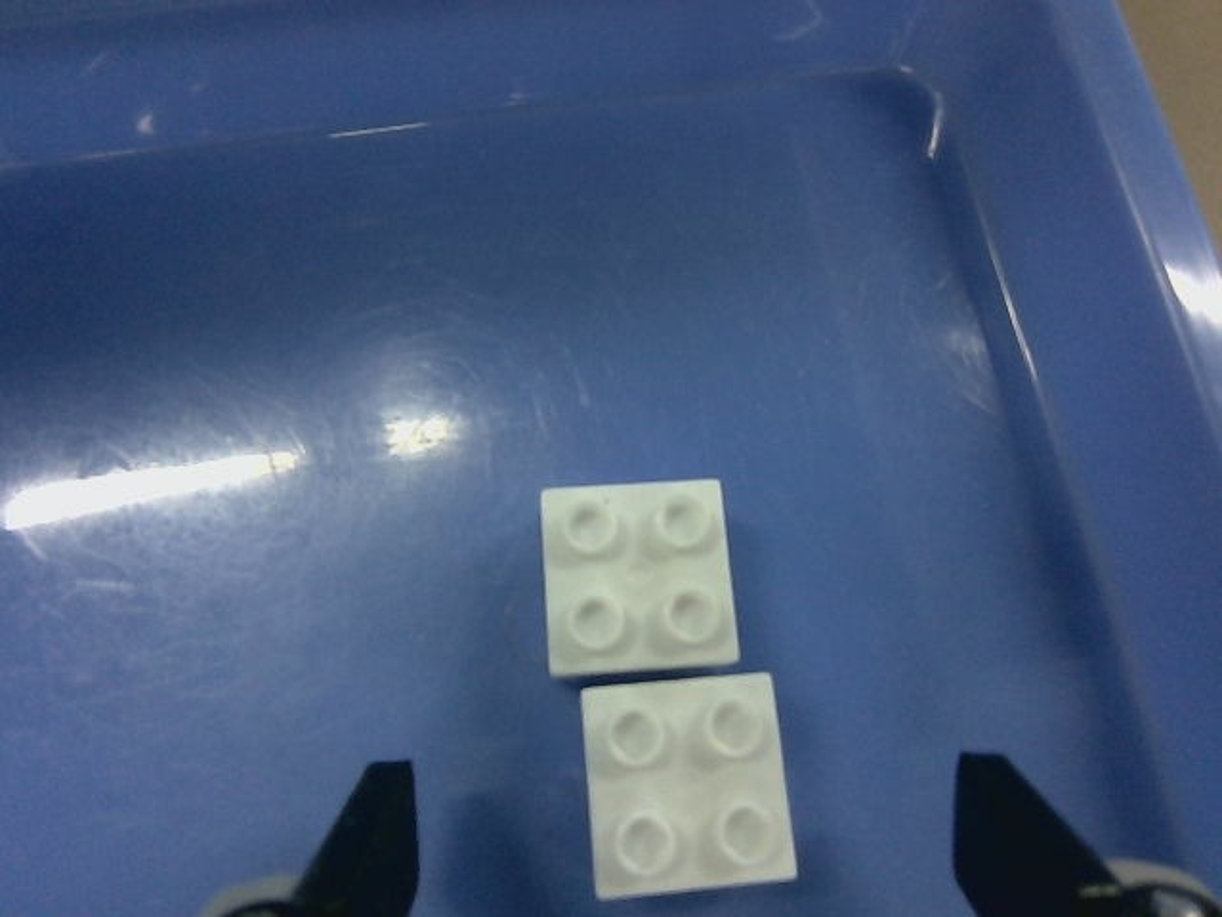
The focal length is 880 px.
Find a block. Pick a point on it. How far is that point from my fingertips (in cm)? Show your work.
Where the fingertips would meet: pixel (682, 784), depth ≈ 16.0 cm
Block: pixel (684, 768), depth ≈ 14.3 cm
Ahead = object depth - fingertip depth = 14.3 - 16.0 = -1.7 cm
Right of the fingertips ≈ -0.1 cm
Down from the fingertips ≈ -0.9 cm
Distance = √(ahead² + right² + down²) = √((-1.7)² + (-0.1)² + (-0.9)²) = 1.9 cm
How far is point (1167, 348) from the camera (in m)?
0.161
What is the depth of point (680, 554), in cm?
15.2
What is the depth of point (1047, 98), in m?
0.181
